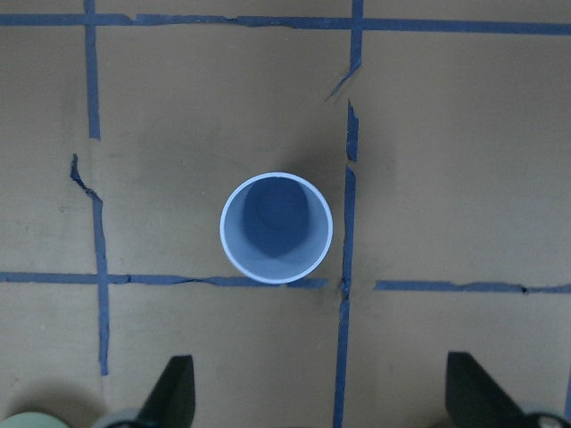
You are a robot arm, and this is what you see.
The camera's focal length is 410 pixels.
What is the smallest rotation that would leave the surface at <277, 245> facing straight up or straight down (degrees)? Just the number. 83
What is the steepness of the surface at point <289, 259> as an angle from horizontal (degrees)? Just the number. 87
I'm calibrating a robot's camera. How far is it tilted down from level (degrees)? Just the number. 80
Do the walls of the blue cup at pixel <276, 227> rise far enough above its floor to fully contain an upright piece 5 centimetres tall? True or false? true
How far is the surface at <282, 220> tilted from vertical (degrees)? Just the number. 89
